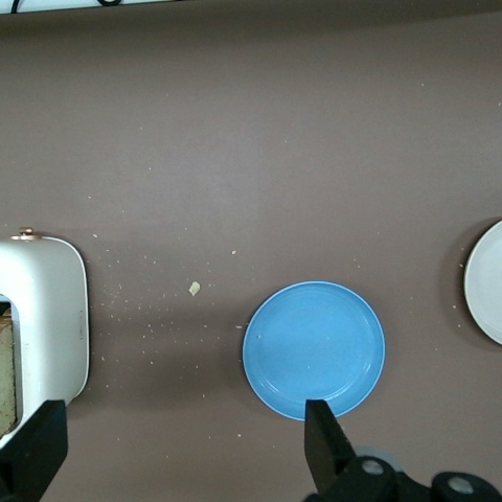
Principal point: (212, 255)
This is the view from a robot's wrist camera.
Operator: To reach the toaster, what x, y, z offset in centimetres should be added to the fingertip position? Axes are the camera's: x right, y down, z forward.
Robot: -17.9, -4.3, 25.2
